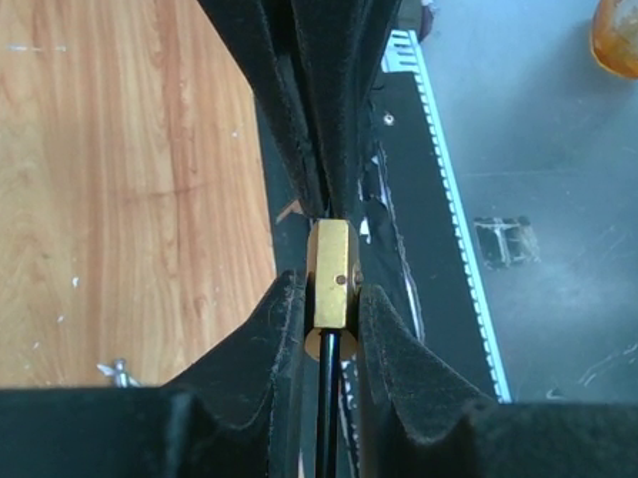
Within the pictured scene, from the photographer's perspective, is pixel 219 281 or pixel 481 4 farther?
pixel 481 4

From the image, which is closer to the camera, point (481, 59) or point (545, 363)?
point (545, 363)

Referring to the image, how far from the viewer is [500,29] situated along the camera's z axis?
2.040 feet

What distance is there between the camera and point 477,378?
46.7cm

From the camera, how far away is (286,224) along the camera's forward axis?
1.568ft

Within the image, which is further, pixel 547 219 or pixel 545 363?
pixel 547 219

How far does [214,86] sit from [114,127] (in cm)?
8.8

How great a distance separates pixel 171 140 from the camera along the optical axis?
47.3 cm

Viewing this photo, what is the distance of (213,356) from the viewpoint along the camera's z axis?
9.6 cm

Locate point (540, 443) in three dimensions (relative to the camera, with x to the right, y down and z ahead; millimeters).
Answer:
(12, 11, 33)

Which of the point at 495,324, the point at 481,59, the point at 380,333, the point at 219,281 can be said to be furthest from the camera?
the point at 481,59

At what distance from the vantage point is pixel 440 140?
0.543 m

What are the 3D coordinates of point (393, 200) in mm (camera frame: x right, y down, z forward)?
(61, -32, 505)

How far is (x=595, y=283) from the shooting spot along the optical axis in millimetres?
533

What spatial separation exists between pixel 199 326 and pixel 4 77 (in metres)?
0.234

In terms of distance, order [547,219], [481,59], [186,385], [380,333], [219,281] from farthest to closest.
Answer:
[481,59], [547,219], [219,281], [380,333], [186,385]

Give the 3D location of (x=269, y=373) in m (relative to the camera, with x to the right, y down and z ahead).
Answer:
(-0.007, 0.019, 0.089)

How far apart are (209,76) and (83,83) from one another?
0.318ft

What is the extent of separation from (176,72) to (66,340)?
0.743 feet

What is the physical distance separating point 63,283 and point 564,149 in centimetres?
45.4

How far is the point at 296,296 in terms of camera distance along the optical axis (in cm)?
12.8

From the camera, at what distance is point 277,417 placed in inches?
3.01

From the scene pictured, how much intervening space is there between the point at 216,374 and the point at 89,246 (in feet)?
1.203
